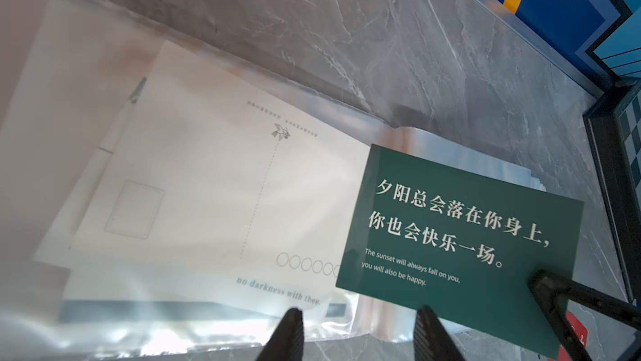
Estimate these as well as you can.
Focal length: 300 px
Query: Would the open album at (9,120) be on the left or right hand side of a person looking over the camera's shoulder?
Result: Left.
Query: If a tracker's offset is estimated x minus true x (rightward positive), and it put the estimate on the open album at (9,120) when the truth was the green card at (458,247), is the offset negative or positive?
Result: Negative.
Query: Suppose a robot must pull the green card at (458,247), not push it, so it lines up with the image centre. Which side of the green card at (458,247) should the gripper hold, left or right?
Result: Left.
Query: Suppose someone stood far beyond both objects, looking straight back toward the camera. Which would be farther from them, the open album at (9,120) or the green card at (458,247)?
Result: The open album.
